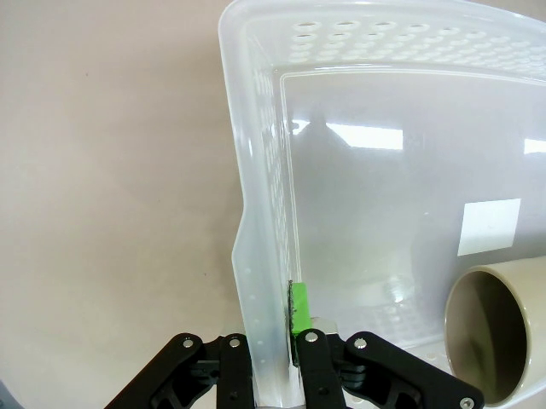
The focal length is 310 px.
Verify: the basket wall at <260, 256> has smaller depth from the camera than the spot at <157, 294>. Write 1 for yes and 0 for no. 1
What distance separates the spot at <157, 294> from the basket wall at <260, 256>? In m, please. 0.13 meters
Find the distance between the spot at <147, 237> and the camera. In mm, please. 181 millimeters
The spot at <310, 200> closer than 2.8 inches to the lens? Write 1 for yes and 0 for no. 0
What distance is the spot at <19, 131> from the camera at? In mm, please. 163 millimeters
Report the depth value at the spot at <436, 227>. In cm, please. 17 centimeters
